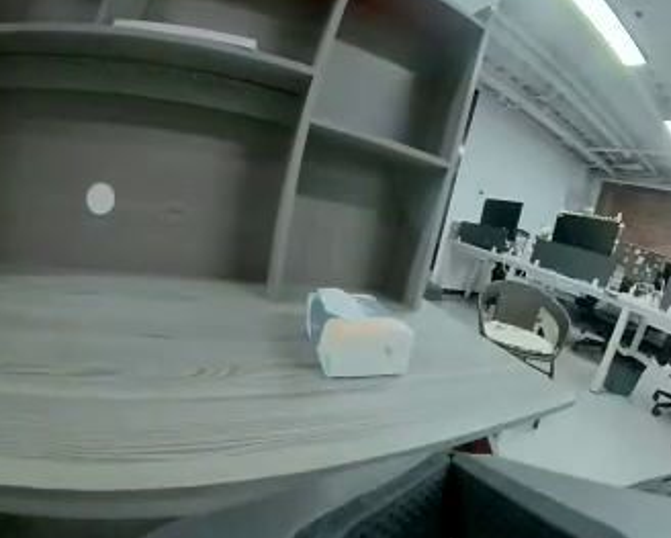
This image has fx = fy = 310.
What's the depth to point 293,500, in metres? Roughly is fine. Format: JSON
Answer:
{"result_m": 0.08}
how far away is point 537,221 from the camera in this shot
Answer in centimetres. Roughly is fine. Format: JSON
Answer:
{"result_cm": 368}
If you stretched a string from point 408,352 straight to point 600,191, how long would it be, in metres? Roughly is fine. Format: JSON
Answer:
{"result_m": 5.49}
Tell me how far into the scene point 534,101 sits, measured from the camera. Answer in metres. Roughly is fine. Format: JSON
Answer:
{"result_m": 2.93}
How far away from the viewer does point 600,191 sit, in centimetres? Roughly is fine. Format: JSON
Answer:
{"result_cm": 372}
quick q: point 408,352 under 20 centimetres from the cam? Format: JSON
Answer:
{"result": false}
